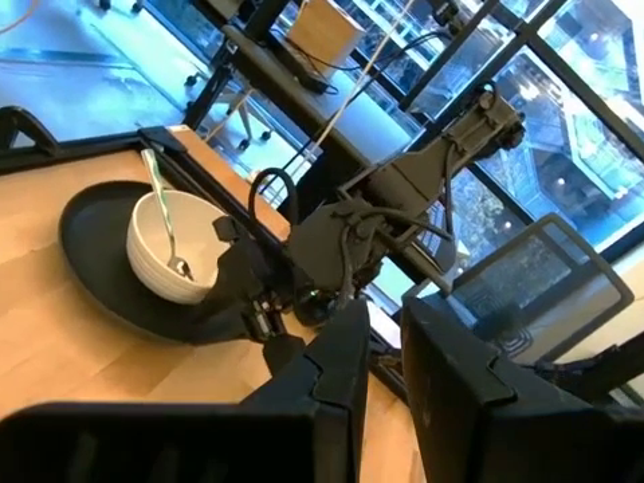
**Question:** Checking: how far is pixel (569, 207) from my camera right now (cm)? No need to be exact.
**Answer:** Pixel (569, 207) sits 309 centimeters from the camera.

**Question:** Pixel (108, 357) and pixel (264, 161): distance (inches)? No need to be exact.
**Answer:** As the crow flies, pixel (108, 357) to pixel (264, 161) is 101 inches.

